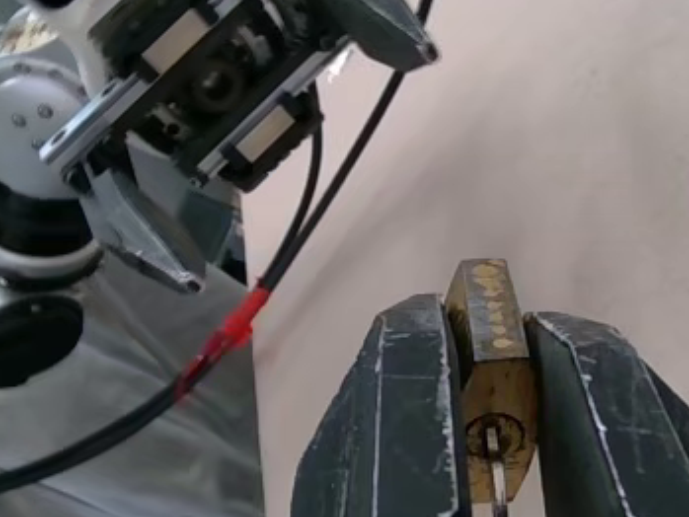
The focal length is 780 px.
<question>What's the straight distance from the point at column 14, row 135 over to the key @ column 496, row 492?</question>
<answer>They're about 28.6 centimeters apart.</answer>
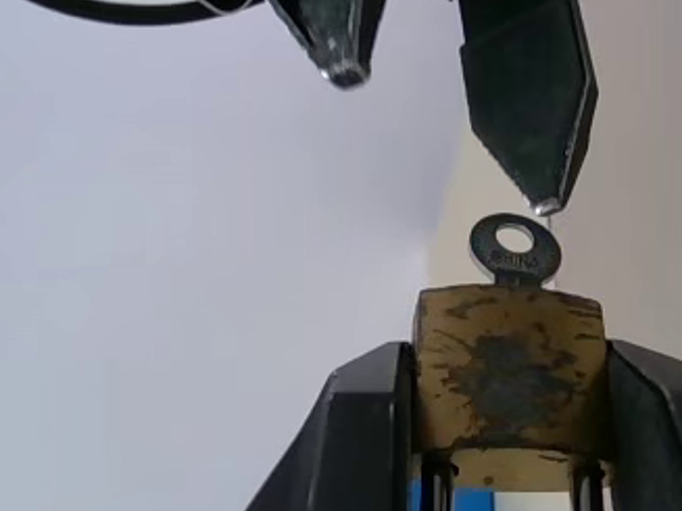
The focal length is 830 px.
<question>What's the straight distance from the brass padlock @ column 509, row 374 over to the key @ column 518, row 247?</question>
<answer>They're about 3.0 centimeters apart.</answer>
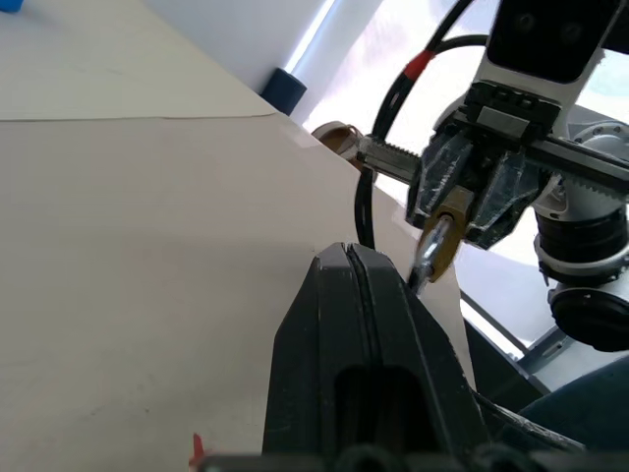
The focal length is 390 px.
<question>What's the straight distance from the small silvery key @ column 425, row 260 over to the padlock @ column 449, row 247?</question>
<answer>They're about 1.0 centimeters apart.</answer>
